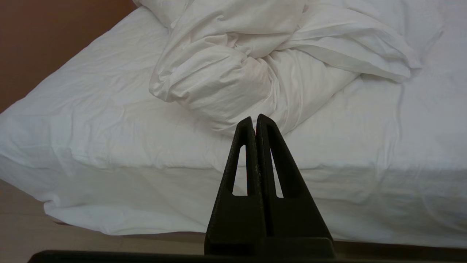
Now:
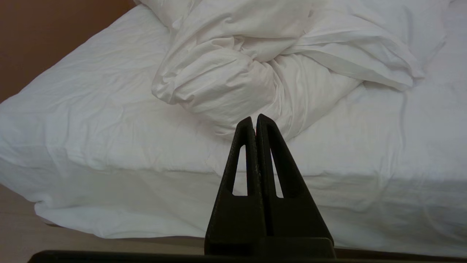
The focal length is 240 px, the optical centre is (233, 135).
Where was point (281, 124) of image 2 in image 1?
[277, 119]
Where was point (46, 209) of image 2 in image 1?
[55, 208]
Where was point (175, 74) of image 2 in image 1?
[170, 72]
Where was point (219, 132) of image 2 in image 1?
[216, 127]
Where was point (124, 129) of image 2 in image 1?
[125, 128]
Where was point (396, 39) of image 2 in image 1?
[391, 30]
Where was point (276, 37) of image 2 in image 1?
[269, 32]
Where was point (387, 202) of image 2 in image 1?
[385, 194]
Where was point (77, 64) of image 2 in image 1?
[80, 67]
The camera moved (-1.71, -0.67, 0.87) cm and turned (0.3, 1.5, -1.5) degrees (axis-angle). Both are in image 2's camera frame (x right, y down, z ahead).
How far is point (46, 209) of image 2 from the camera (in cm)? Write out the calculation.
In image 1: (55, 208)
Lens distortion: small
Without the rotation = (55, 208) rotated by (-0.3, -1.5, 1.5) degrees = (43, 206)
Parallax in x = 43 - 46 = -3 px, too small to triangulate
Depth by eye ≈ 66.2 cm
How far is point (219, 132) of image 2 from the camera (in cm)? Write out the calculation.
In image 1: (216, 127)
Lens distortion: small
Without the rotation = (216, 127) rotated by (-0.3, -1.5, 1.5) degrees = (210, 128)
Parallax in x = 210 - 219 = -9 px, too small to triangulate
Depth by eye ≈ 41.2 cm
